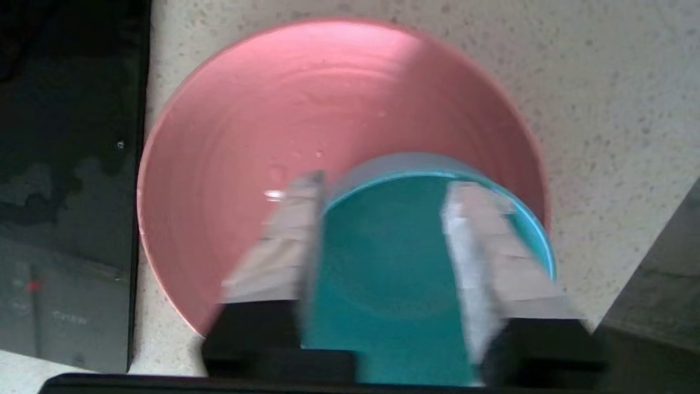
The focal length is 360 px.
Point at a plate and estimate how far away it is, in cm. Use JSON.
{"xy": [273, 110], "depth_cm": 17.0}
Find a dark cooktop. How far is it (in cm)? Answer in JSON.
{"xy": [66, 192], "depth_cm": 19.7}
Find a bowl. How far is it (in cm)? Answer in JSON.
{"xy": [383, 262], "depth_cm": 19.9}
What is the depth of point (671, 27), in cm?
16.2
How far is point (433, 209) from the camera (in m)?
0.19
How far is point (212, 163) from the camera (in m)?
0.18
